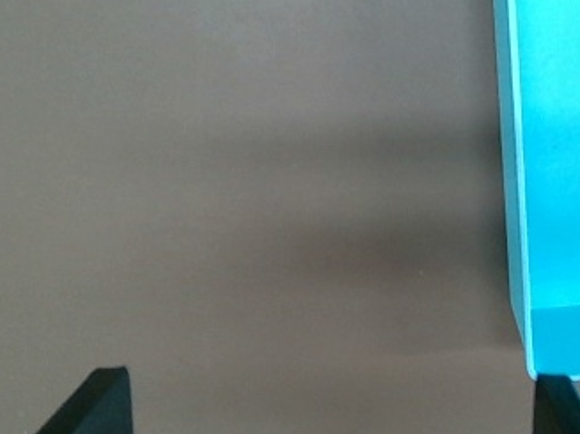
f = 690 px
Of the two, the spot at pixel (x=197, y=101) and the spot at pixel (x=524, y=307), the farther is the spot at pixel (x=197, y=101).
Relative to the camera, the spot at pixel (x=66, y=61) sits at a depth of 55.0 cm.
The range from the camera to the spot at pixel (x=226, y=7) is 52.5 cm.
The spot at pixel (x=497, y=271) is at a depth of 55.9 cm.
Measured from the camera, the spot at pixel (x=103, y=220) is 58.2 cm away.
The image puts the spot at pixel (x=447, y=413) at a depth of 59.8 cm.
